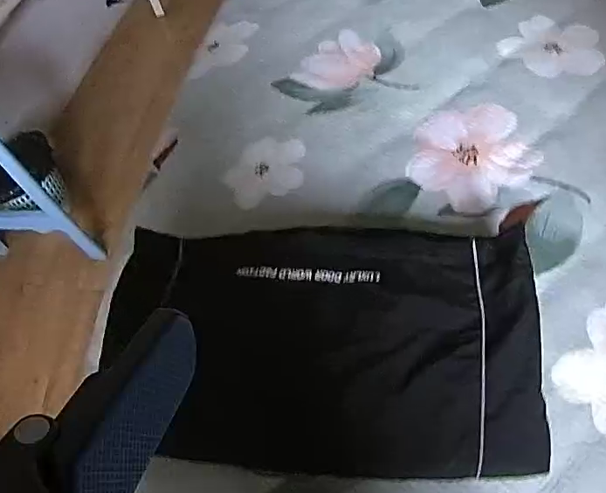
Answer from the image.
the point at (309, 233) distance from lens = 66 cm.
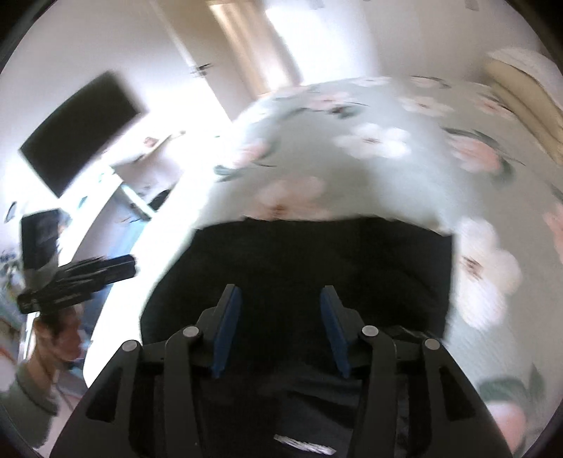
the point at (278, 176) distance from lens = 52 cm.
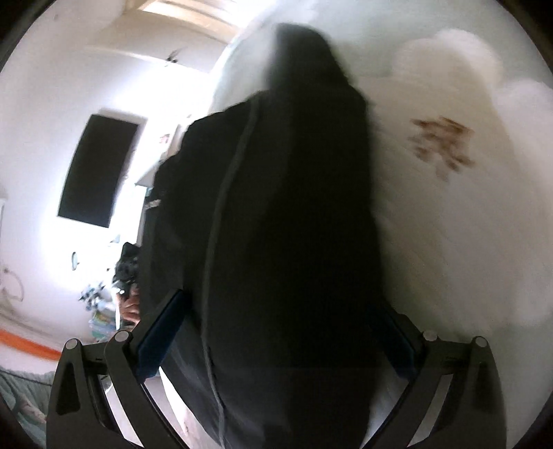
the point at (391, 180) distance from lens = 11 cm.
